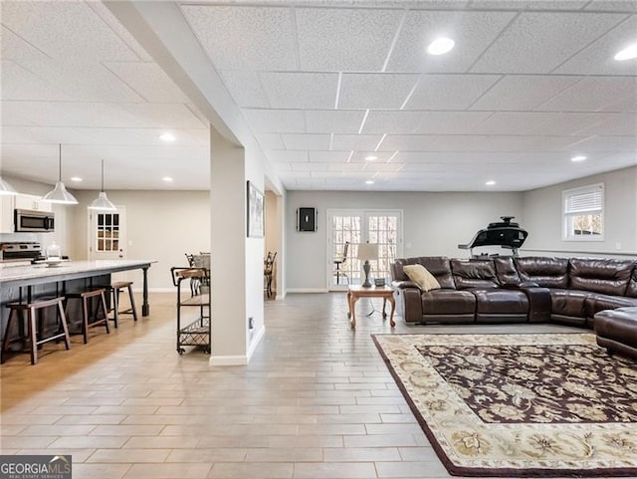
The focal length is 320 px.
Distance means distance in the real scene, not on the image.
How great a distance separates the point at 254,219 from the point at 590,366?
3.82 meters

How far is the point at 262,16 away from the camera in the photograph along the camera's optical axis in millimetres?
1771

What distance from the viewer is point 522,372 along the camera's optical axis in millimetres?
2986

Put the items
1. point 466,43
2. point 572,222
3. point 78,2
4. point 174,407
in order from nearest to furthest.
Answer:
point 78,2 < point 466,43 < point 174,407 < point 572,222

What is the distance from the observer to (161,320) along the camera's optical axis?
5.15m

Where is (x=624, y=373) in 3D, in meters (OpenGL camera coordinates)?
(2.88, -1.26, -2.96)

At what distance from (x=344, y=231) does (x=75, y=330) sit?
5.68 meters

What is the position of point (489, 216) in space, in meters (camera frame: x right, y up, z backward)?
(4.41, 0.59, -8.16)

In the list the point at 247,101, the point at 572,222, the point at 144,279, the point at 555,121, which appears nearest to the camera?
the point at 247,101

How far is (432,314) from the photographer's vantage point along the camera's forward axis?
4801 millimetres

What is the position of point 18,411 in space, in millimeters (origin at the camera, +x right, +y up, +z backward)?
(-2239, -1285, -2354)

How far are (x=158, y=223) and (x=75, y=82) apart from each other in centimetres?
595

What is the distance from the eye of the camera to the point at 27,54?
2113 mm

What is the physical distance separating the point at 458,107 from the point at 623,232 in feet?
16.4

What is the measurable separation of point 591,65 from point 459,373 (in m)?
2.70

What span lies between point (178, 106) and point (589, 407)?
4.20 metres

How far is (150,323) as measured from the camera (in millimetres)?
4965

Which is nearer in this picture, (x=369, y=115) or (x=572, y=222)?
(x=369, y=115)

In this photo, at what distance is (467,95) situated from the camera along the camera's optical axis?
274 centimetres

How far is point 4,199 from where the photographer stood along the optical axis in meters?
5.76

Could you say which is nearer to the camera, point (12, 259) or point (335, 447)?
point (335, 447)

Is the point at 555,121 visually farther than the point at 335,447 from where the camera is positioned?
Yes

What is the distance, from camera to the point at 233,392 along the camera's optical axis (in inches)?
105
